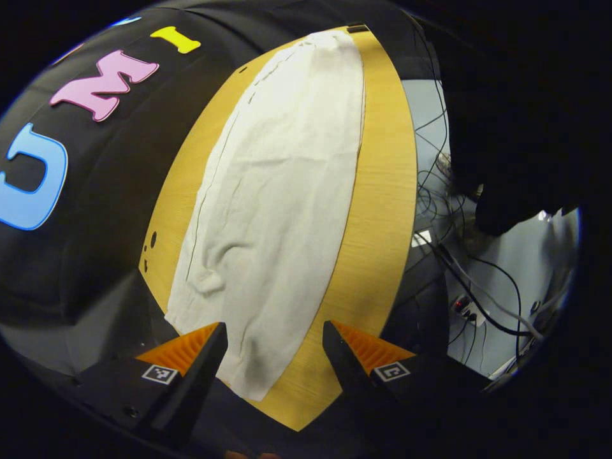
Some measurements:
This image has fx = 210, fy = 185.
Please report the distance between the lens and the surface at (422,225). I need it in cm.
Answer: around 47.9 centimeters
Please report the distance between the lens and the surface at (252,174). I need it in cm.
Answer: around 25.8 centimeters
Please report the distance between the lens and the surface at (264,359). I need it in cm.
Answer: around 16.5 centimeters
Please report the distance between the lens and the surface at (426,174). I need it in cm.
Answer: around 84.9 centimeters
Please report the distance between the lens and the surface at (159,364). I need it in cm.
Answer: around 5.9 centimeters
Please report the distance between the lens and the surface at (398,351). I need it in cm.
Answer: around 8.8 centimeters
